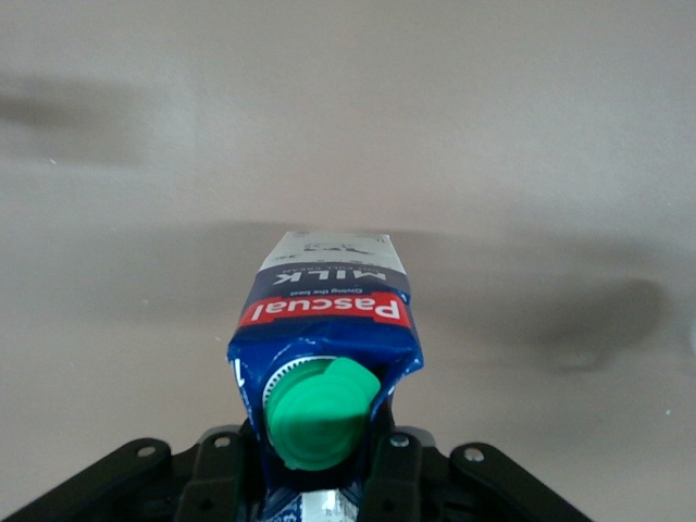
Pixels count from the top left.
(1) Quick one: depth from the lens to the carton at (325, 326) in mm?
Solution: 127
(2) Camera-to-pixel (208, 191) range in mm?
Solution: 409
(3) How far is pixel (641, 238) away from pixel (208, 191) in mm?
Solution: 440
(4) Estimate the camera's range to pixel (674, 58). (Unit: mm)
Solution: 394
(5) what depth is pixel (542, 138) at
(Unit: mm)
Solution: 406
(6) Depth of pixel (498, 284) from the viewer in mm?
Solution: 436
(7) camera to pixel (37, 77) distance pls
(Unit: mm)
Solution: 383
